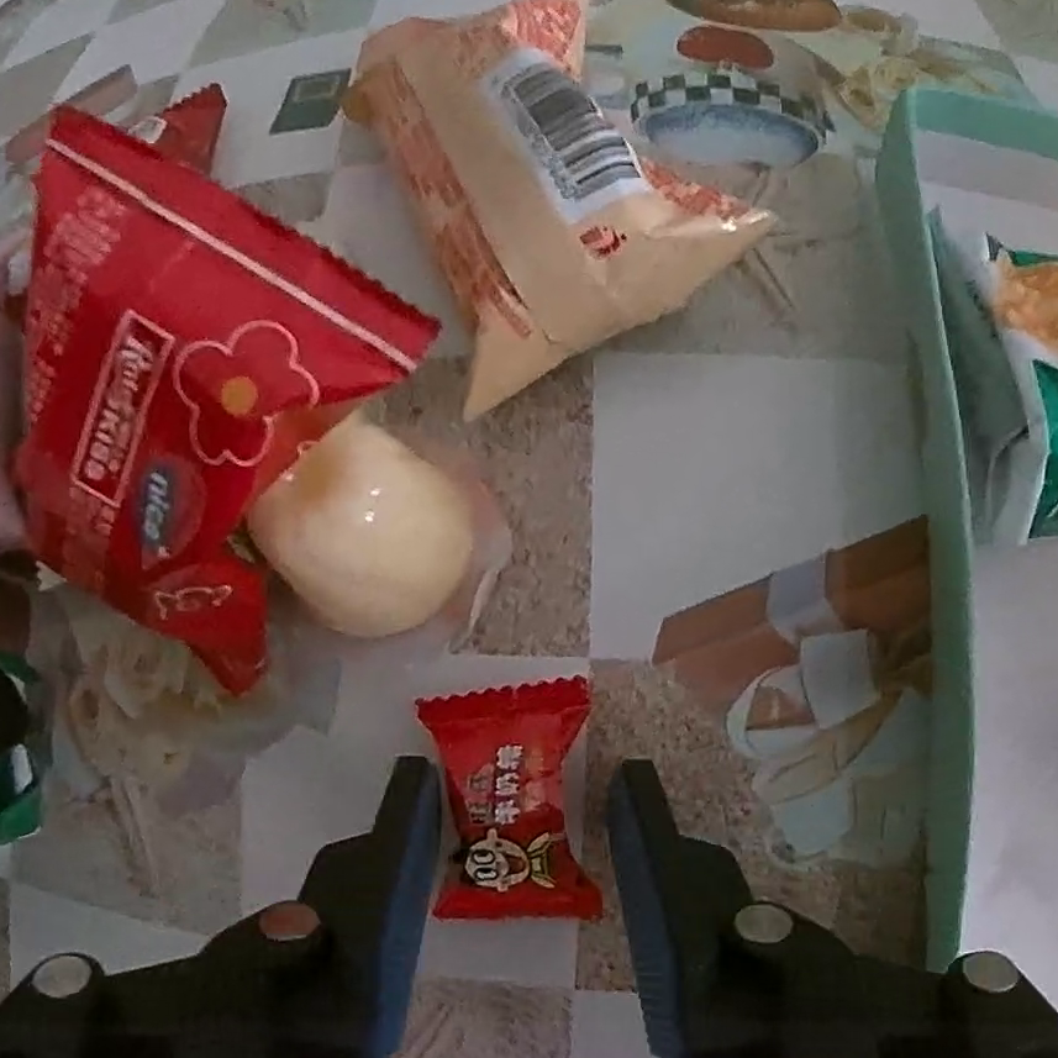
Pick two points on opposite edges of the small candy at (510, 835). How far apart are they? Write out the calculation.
Physical size ≈ 3.9 cm
Edges: (502, 688), (515, 916)
Size in the image = √((515 − 502)² + (916 − 688)²) = 228 px
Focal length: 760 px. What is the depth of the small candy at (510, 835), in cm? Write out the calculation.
Depth = focal length × physical size ÷ size in the image = 760 × 3.9 ÷ 228 = 13.0 cm
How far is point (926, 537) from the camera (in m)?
0.131
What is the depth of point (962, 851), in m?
0.091
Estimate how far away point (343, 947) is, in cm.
7.6
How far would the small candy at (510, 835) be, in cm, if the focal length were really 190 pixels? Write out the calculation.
Depth = focal length × physical size ÷ size in the image = 190 × 3.9 ÷ 228 = 3.2 cm
